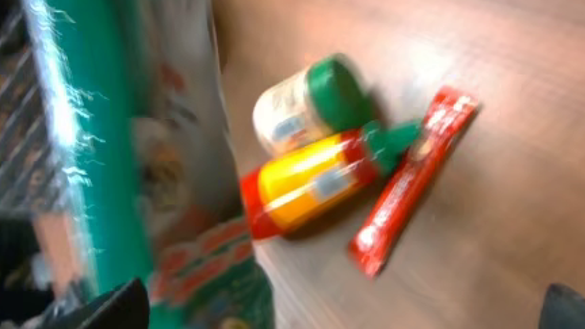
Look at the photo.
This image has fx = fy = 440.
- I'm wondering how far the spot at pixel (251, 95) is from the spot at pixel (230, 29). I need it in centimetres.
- 12.3 centimetres
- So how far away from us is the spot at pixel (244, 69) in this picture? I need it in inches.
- 20.7 inches
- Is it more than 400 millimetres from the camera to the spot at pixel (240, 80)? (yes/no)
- yes
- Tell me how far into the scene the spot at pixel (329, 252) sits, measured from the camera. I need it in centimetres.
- 37.2 centimetres
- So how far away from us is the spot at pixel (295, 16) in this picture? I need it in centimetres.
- 49.6 centimetres
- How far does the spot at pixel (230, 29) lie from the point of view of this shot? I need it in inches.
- 22.5 inches
